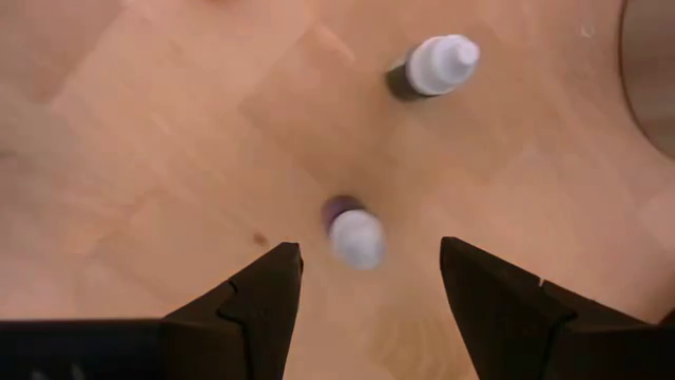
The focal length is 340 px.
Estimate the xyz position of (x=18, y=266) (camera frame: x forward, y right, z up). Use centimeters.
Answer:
(13.2, -12.6, -2.9)

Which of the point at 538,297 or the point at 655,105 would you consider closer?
the point at 538,297

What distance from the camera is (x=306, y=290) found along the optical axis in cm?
15.0

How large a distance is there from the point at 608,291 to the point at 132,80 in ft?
0.776

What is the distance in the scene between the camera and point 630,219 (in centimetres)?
16.5

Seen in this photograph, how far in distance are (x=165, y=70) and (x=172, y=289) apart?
88mm

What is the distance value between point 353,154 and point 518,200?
0.260 feet

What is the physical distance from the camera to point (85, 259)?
13.5 centimetres

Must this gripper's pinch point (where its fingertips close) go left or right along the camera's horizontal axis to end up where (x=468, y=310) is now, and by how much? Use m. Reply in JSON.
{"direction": "right", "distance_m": 0.023}

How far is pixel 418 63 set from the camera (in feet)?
0.355

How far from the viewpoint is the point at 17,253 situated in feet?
0.431

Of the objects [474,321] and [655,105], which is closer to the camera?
[474,321]

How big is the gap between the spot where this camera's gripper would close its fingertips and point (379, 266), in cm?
4.6

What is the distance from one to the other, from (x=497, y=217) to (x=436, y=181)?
3.5cm

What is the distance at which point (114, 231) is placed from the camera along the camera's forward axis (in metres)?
0.135

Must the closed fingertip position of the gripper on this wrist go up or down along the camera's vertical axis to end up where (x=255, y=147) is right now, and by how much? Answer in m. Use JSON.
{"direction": "up", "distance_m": 0.036}

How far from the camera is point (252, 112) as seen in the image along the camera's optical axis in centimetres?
13.3

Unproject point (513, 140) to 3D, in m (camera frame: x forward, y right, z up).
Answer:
(0.149, 0.077, 0.022)

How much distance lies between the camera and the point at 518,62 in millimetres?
143

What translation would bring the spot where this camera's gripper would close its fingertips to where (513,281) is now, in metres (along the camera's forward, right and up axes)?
(-0.037, 0.027, -0.001)

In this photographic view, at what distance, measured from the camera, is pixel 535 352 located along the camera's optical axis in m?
0.063

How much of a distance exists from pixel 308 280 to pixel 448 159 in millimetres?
80

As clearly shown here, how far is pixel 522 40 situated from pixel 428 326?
0.437 feet

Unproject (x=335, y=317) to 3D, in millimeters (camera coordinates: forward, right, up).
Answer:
(154, -1, -57)

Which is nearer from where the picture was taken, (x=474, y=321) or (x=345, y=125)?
(x=474, y=321)
